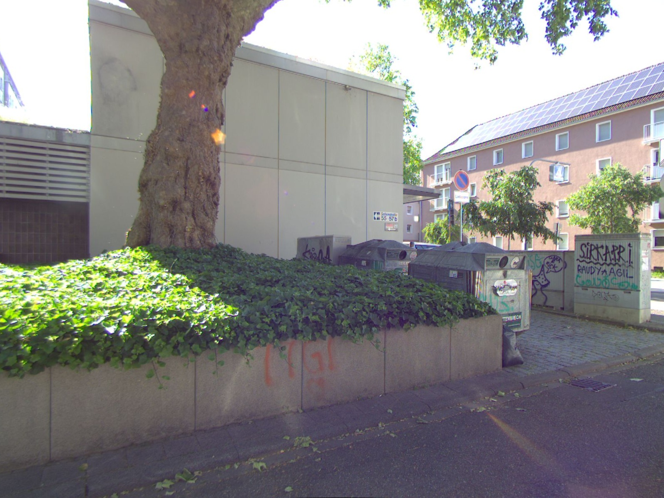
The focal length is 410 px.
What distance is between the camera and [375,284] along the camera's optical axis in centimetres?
508

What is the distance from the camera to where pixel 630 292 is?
342 inches

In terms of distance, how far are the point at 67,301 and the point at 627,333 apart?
29.1 ft

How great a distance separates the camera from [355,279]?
5.50m

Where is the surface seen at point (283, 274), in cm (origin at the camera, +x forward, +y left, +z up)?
(539, 64, -32)

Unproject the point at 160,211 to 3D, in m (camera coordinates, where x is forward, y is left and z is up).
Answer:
(6.70, 2.77, 0.58)

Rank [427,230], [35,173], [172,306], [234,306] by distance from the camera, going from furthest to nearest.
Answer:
[427,230], [35,173], [234,306], [172,306]

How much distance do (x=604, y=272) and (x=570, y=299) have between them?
109 cm

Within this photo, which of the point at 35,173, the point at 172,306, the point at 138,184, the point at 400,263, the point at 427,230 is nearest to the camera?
the point at 172,306

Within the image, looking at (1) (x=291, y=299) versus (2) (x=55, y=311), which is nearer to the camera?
(2) (x=55, y=311)

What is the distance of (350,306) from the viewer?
4.25m

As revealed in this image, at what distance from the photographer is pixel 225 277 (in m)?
4.93

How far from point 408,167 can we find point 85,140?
19468mm

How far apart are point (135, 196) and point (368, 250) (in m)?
4.35

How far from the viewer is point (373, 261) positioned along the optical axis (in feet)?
26.6

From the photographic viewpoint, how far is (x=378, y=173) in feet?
48.5

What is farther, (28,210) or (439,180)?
(439,180)

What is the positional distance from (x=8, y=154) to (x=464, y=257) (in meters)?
11.4

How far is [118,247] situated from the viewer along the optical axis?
645cm

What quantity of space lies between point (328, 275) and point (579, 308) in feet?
23.8

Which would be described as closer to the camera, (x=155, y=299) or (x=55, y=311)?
(x=55, y=311)

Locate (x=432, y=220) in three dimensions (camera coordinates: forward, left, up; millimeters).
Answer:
(44115, -10943, 2911)

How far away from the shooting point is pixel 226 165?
11993 mm
